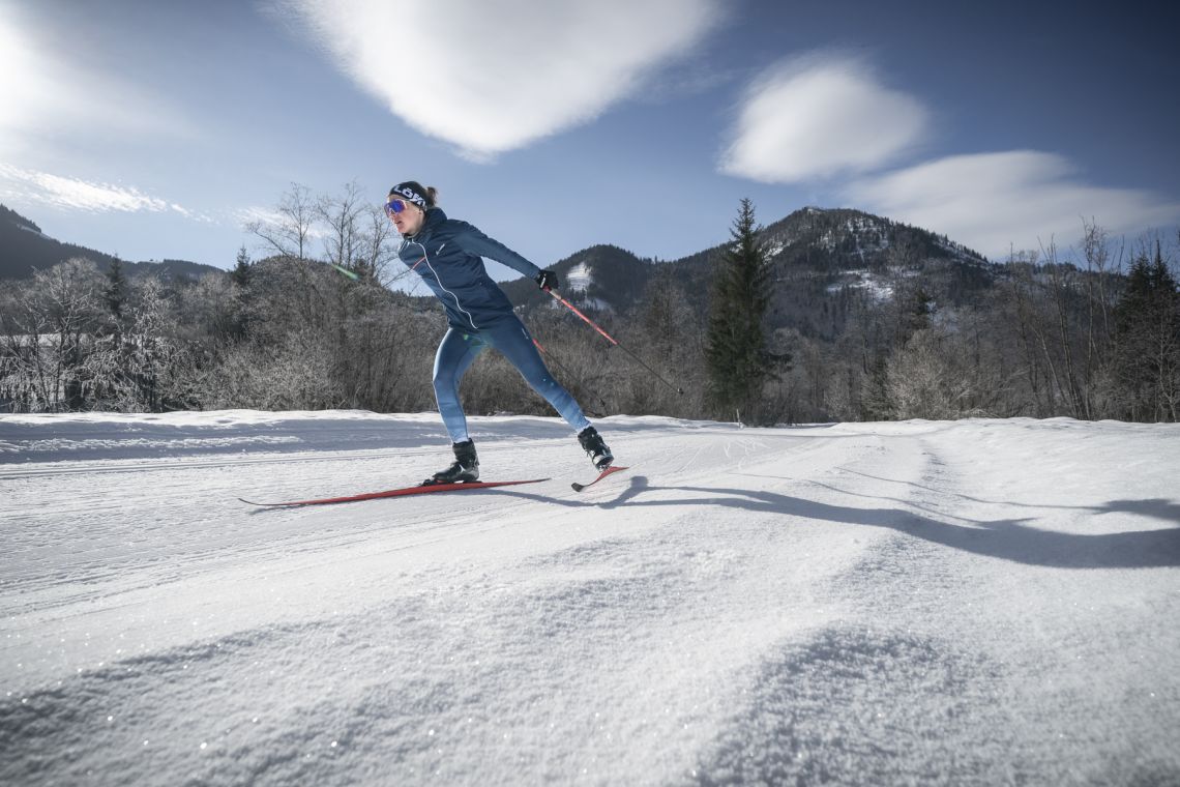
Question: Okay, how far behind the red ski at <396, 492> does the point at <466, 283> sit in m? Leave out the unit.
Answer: 0.55

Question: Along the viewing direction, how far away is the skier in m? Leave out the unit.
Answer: 3.10

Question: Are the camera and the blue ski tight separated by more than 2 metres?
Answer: Yes.

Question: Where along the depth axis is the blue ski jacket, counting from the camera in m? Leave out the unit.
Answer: 3.08

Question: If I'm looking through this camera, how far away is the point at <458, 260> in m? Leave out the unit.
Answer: 3.09

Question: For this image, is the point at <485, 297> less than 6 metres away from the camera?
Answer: Yes.

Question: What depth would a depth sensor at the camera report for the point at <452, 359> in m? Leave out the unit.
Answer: 3.20

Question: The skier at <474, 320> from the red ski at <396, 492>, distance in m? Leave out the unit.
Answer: 1.05

